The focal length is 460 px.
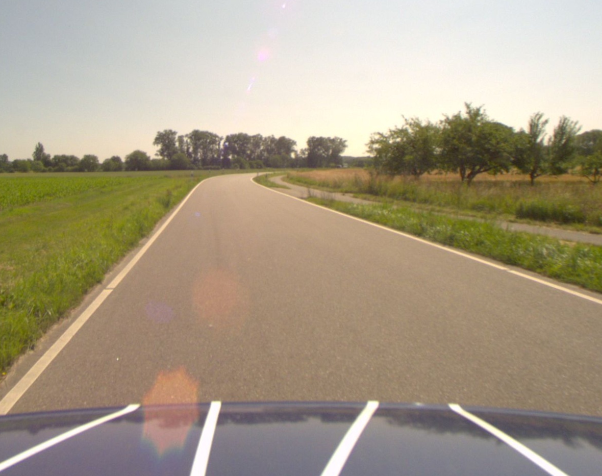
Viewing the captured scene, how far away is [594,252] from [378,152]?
24137 millimetres

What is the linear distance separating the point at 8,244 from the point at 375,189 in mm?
19263

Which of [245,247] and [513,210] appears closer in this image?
[245,247]

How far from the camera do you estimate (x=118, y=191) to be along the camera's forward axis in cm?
3893

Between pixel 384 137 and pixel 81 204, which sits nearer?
pixel 81 204

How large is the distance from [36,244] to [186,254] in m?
8.04

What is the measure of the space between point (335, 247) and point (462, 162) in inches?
1028

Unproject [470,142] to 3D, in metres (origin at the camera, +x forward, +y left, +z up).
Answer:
(36.09, -11.95, 7.20)

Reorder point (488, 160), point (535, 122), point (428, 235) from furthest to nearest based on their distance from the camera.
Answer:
point (535, 122) > point (488, 160) > point (428, 235)

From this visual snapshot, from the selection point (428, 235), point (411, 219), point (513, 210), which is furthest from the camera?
point (513, 210)

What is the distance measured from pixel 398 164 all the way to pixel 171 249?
27.8m

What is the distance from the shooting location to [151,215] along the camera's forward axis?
43.1 ft

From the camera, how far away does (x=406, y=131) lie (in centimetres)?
3739

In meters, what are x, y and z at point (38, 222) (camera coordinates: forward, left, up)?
(18.28, 11.26, 0.54)

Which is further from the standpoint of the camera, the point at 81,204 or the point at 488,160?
the point at 488,160

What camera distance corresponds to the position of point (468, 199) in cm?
2160

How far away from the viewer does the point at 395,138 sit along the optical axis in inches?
1436

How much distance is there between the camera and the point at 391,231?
12.4 m

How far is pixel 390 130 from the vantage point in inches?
1443

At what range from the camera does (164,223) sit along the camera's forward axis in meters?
13.5

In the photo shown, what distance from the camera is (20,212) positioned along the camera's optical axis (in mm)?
20622

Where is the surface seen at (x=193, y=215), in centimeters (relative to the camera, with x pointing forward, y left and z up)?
(1561, 378, 76)

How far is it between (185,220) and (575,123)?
3178 centimetres
